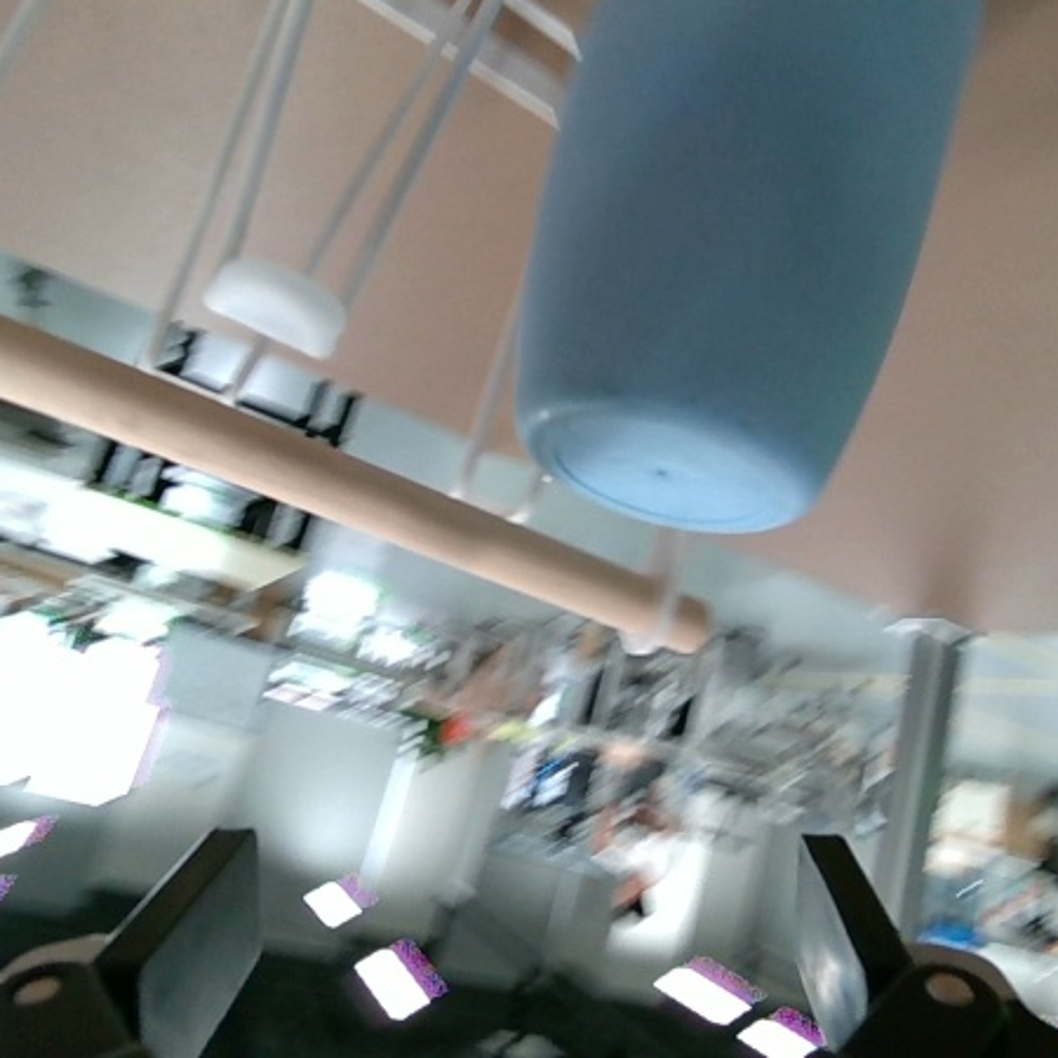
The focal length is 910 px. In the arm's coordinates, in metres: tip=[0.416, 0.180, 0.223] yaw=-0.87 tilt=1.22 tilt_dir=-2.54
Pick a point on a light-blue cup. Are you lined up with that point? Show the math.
Light-blue cup: at (746, 212)
Going straight down, the gripper lands: above the image
Gap right in the image: about 0.008 m
Gap up in the image: about 0.052 m, ignoring height (the point only appears below the landing spot because of the viewpoint)
Image right, in the arm's axes = (cos(yaw), sin(yaw)) = (cos(-0.87), sin(-0.87)) = (0.645, -0.764)
Image up, in the arm's axes = (-sin(yaw), cos(yaw)) = (0.764, 0.645)
Move = gap right * image right + gap up * image up = 0.008 * (0.645, -0.764) + 0.052 * (0.764, 0.645) = (0.045, 0.027) m
Target = tip + move = (0.416, 0.180) + (0.045, 0.027) = (0.461, 0.207) m
Length of the move = sqrt(0.045^2 + 0.027^2) = 0.052 m
Lined up (within 0.02 m)? 0.052 >= 0.02, so no
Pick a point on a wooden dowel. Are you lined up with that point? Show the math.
Wooden dowel: at (255, 436)
Going straight down, the gripper lands: above the image
Gap right in the image: about -0.071 m
Gap up in the image: about 0.012 m, ignoring height (the point only appears below the landing spot because of the viewpoint)
Image right, in the arm's axes = (cos(yaw), sin(yaw)) = (cos(-0.87), sin(-0.87)) = (0.645, -0.764)
Image up, in the arm's axes = (-sin(yaw), cos(yaw)) = (0.764, 0.645)
Move = gap right * image right + gap up * image up = -0.071 * (0.645, -0.764) + 0.012 * (0.764, 0.645) = (-0.037, 0.062) m
Target = tip + move = (0.416, 0.180) + (-0.037, 0.062) = (0.379, 0.242) m
Length of the move = sqrt((-0.037)^2 + 0.062^2) = 0.072 m
Lined up (within 0.02 m)? 0.072 >= 0.02, so no
